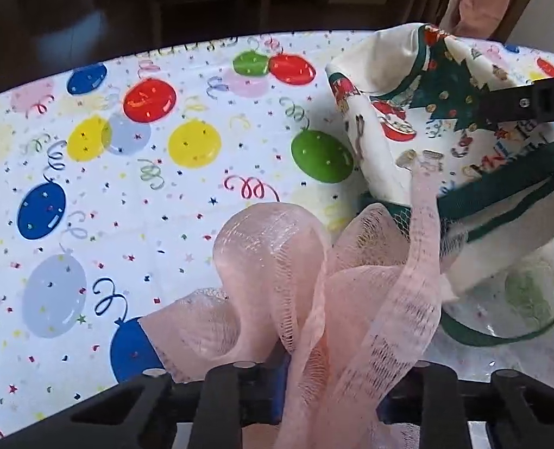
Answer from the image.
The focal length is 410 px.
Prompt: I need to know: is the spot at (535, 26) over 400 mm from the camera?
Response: yes

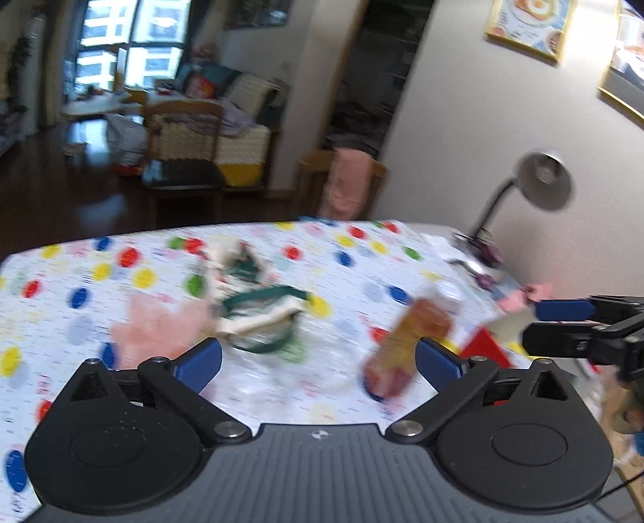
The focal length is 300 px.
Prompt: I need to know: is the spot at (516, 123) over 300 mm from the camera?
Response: yes

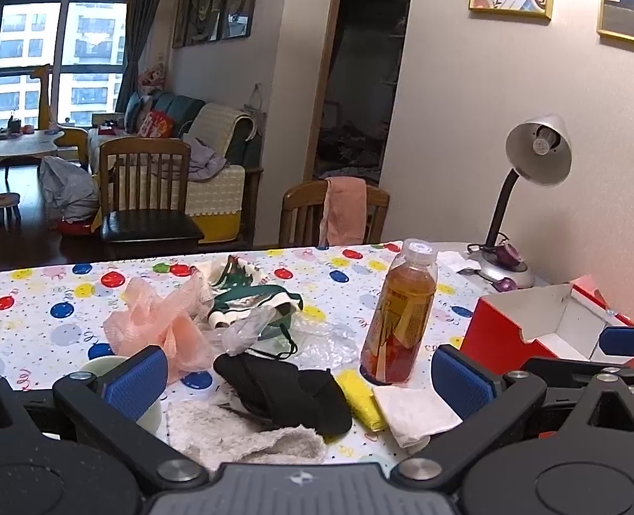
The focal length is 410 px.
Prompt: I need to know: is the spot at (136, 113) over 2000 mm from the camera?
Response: yes

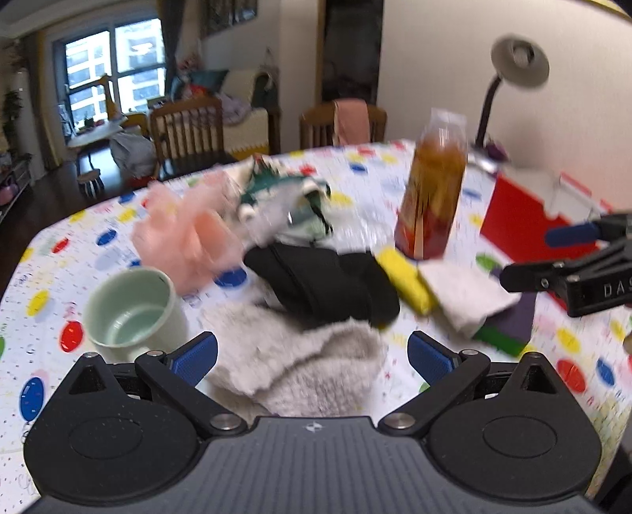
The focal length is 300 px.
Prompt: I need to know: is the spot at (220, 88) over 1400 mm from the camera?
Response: yes

